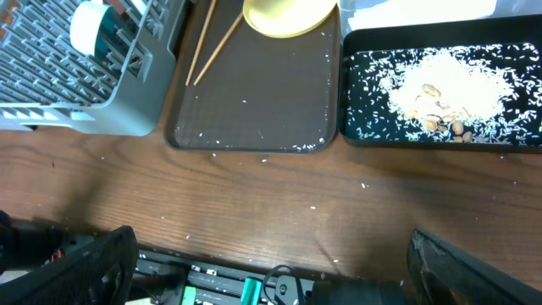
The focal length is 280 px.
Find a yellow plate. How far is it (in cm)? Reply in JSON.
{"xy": [281, 18], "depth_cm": 51.5}
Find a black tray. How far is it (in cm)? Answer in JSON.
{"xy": [400, 45], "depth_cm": 42.2}
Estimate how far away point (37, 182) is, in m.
0.551
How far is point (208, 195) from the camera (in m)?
0.431
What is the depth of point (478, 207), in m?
0.323
